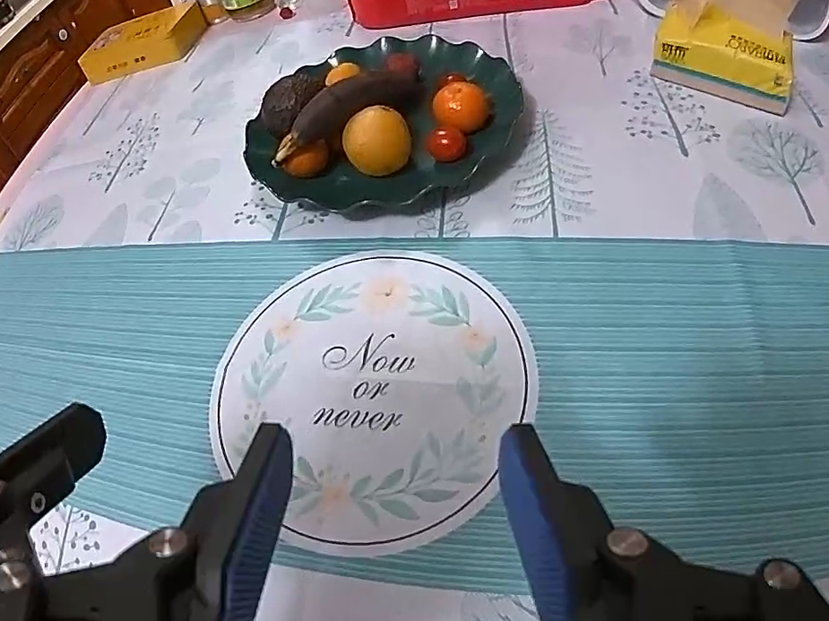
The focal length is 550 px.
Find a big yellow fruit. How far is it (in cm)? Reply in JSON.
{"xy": [375, 136], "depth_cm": 39.6}
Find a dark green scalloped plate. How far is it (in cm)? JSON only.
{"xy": [340, 189], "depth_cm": 42.2}
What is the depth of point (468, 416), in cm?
30.1
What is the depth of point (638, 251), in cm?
34.1
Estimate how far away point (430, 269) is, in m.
0.366
